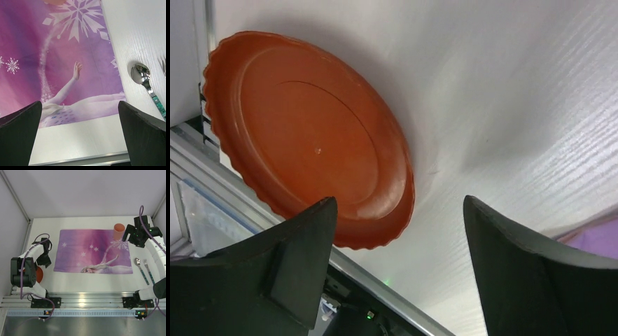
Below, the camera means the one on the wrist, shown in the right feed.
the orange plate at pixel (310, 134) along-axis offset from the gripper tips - 6.4 centimeters.
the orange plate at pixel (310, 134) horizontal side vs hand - Left.
